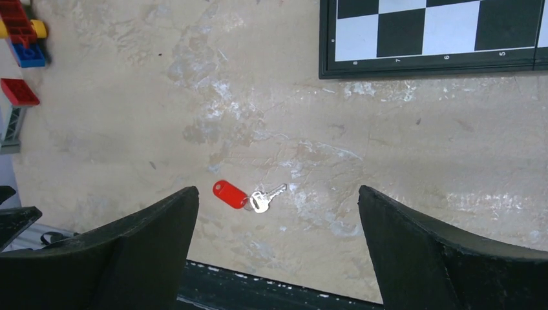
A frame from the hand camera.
Suppose the chessboard at (389, 38) gets bumped leftward in the photo. Does that move it toward the centre?
Answer: yes
Gripper yanks the red tag at (227, 192) sideways, camera view: which way does it go, left or right?
Answer: right
